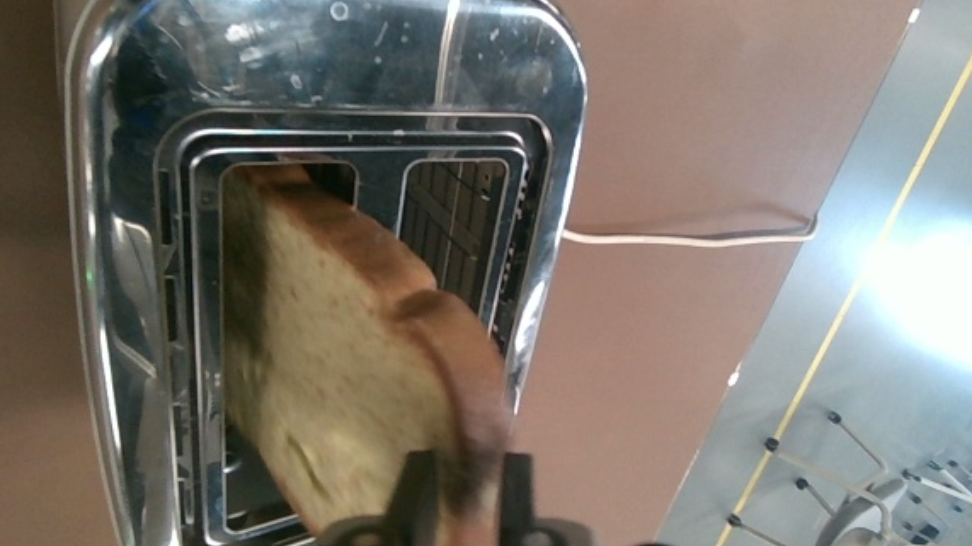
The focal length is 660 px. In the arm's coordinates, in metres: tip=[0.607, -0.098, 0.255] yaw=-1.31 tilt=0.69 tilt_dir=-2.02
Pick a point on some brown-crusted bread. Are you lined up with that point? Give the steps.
Brown-crusted bread: at (351, 361)
Where the gripper would land if lowered straight down: (239, 156)
Gap right in the picture ≈ -0.015 m (measured parallel to the ground, though from here the point appears right of the landing spot)
Gap up in the picture ≈ 0.024 m (measured parallel to the ground, though from here the point appears below the landing spot)
Picture right, in the arm's axes = (cos(yaw), sin(yaw)) = (cos(-1.31), sin(-1.31)) = (0.258, -0.966)
Picture up, in the arm's axes = (-sin(yaw), cos(yaw)) = (0.966, 0.258)
Move = gap right · picture right + gap up · picture up = -0.015 · (0.258, -0.966) + 0.024 · (0.966, 0.258) = (0.019, 0.021) m
New position = tip + move = (0.607, -0.098) + (0.019, 0.021) = (0.626, -0.077) m
Length of the move = √(0.019² + 0.021²) = 0.028 m
Lined up (within 0.02 m)? 0.028 ≥ 0.02, so no
